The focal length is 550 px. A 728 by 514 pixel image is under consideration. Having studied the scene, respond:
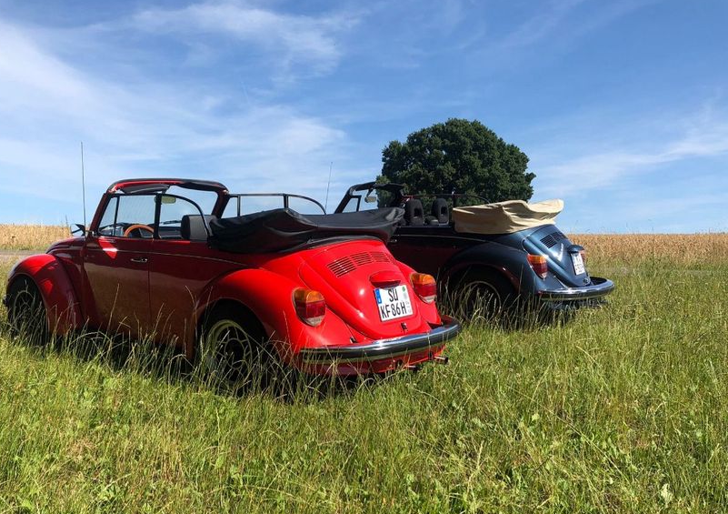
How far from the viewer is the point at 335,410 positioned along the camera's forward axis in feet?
11.5

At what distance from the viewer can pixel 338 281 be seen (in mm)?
3575

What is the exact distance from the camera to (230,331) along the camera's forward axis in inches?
144

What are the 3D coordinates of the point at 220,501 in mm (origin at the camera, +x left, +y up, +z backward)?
(650, -1105, -2403)

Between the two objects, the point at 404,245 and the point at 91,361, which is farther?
the point at 404,245

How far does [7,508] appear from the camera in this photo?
224 cm

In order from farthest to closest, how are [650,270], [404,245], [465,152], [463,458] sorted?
[465,152] → [650,270] → [404,245] → [463,458]

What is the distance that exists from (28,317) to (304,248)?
331cm

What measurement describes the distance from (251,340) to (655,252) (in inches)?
640

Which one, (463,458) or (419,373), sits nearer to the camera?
(463,458)

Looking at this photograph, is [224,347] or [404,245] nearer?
[224,347]

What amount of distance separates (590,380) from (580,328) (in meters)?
1.93

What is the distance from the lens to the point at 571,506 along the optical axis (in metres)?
2.52

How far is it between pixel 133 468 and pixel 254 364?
3.40 feet

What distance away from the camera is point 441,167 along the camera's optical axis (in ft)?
132

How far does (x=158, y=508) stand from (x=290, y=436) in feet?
2.92

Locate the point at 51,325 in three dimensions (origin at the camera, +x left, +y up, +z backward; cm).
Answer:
(286, -62, -483)

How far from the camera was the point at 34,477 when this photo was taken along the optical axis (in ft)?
8.16

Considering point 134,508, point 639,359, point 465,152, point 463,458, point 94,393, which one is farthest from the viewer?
point 465,152

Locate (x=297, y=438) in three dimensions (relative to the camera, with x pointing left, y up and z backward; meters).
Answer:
(0.37, -1.01, -3.00)

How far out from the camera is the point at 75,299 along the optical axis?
488 cm

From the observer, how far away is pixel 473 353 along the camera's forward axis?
4.68 metres

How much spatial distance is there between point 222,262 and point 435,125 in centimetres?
4084
